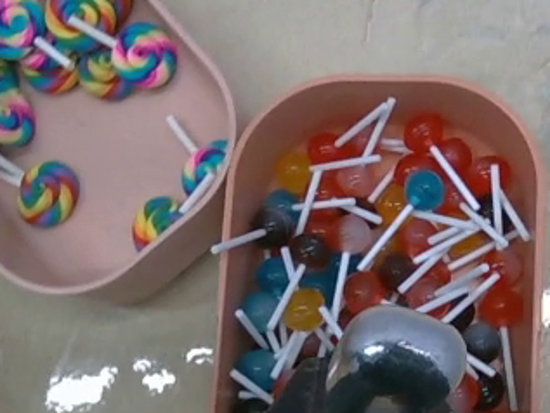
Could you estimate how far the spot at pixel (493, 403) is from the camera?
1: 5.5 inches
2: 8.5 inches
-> 2
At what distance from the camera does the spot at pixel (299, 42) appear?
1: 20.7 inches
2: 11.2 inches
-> 2
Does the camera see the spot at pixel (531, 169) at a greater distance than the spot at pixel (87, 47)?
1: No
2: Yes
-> 1
